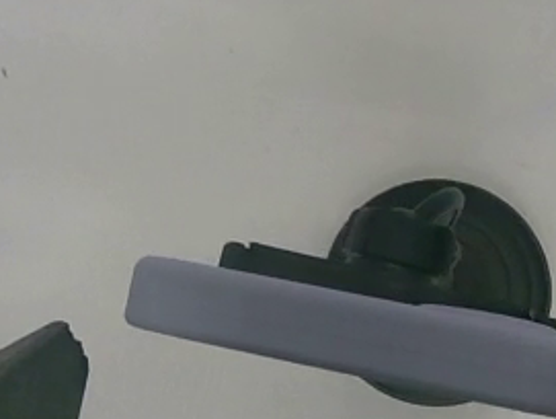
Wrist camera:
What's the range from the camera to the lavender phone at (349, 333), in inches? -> It's about 5.0 in away.
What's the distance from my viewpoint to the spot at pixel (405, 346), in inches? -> I'd say 5.0 in.
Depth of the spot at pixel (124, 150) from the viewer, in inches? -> 17.8 in, roughly.
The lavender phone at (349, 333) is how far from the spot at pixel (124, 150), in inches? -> I'd say 13.5 in.
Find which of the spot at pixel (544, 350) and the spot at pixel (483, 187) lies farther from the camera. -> The spot at pixel (483, 187), by depth.
